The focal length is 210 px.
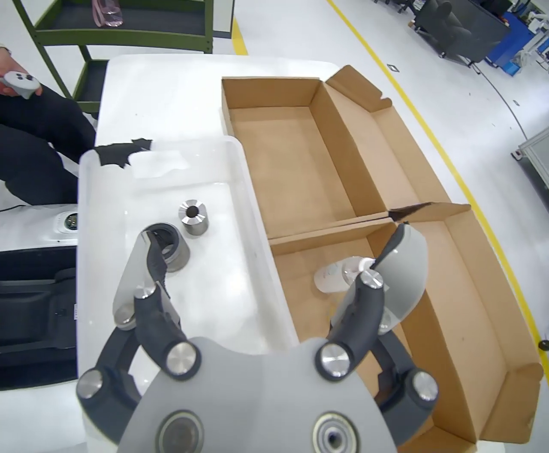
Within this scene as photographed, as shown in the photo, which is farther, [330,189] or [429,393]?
[330,189]

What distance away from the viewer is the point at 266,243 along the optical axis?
23.4cm

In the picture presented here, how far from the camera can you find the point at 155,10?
0.844 m

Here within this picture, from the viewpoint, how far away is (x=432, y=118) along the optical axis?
1.627 metres

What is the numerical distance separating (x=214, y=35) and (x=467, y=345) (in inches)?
87.87

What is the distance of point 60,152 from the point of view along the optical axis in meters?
0.656

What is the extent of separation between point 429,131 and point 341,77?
164.2 centimetres

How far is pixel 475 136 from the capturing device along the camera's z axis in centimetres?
167.0

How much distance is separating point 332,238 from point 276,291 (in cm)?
13.8

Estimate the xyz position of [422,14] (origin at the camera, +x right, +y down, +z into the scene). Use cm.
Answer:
(197.8, -260.1, 227.5)

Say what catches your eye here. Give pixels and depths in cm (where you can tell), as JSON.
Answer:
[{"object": "small white bottle", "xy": [336, 274], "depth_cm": 25.7}, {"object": "dark grey ring", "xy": [178, 254]}, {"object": "bored silver metal cylinder", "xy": [194, 218], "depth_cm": 28.0}, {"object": "clear plastic tray", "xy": [254, 206]}]

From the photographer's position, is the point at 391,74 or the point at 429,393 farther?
the point at 391,74

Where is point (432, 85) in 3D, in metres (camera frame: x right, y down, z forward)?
(1.645, -1.327, 1.878)

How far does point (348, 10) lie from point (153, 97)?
3.150 metres

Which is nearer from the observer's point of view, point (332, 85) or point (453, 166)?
point (332, 85)

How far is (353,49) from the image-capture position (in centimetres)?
185.3

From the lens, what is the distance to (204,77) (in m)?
0.461

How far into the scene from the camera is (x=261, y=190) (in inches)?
14.41
